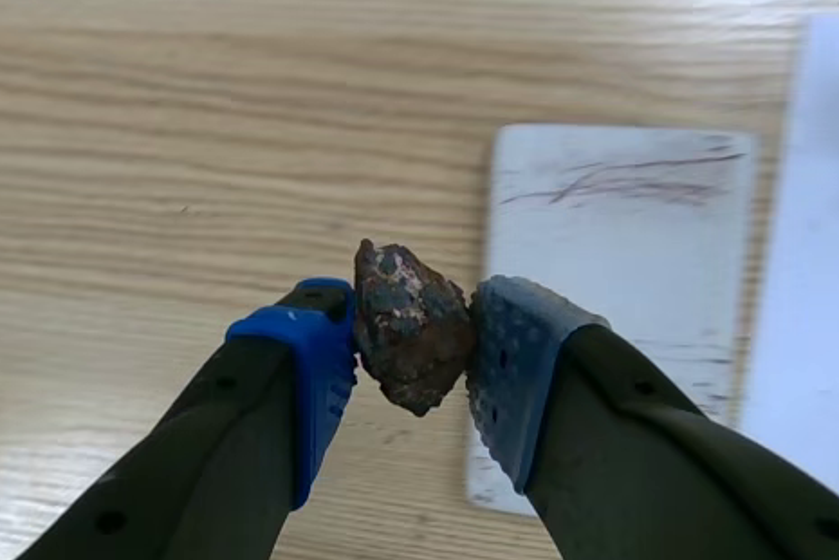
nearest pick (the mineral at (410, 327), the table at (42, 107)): The mineral
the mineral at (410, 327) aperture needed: 0.022 m
